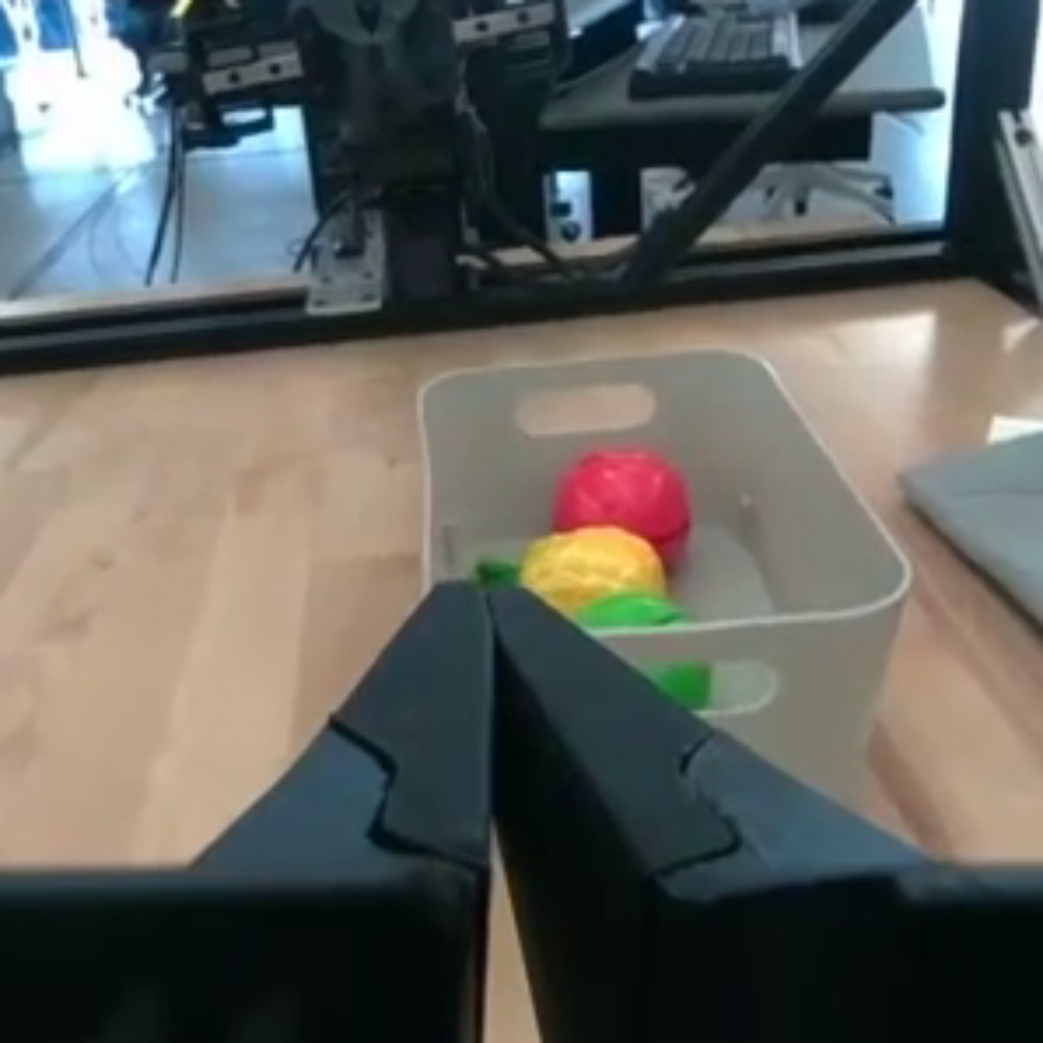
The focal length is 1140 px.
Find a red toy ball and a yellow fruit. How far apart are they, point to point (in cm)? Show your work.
Red toy ball: at (617, 491), depth: about 44.6 cm
Yellow fruit: at (596, 561), depth: about 40.0 cm
Difference in the image plane: about 2.8 cm
Depth difference = 44.6 - 40.0 = 4.6 cm
Distance = sqrt(difference in the image plane^2 + depth difference^2) = sqrt(2.8^2 + 4.6^2) = 5.4 cm
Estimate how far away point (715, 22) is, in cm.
132.9
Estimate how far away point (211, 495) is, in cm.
57.6
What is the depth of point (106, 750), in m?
0.403
